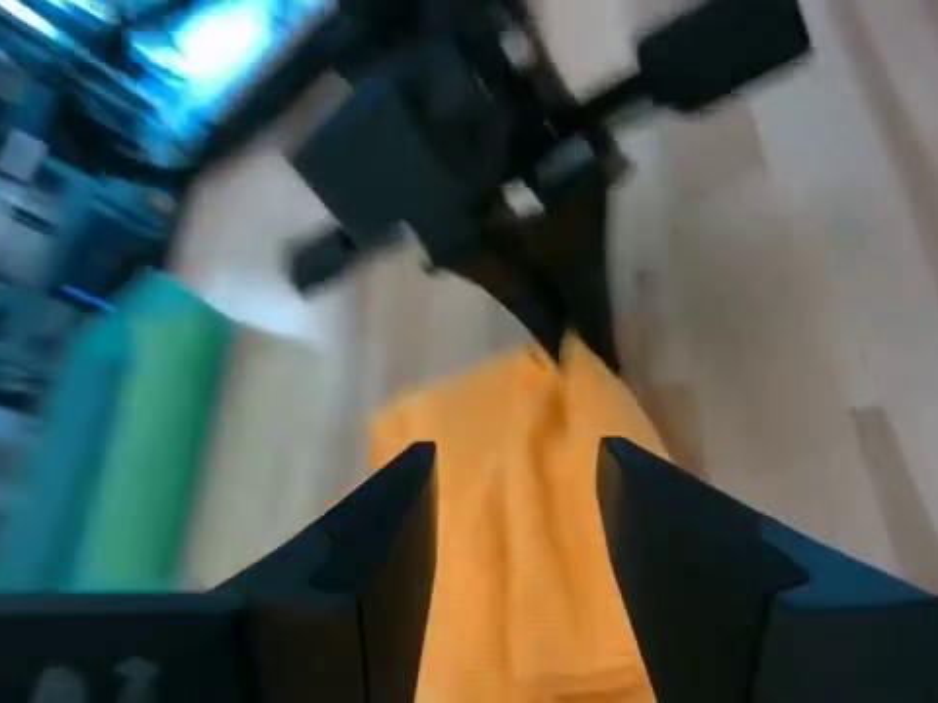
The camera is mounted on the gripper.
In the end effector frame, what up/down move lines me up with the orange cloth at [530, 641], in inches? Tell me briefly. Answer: A correction of 4.4 in down.
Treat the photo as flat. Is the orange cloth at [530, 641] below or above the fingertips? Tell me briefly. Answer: In the photo, the orange cloth at [530, 641] is below the fingertips.
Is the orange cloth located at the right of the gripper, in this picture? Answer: Yes.
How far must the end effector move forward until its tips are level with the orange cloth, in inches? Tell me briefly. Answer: Close to 2.9 in.
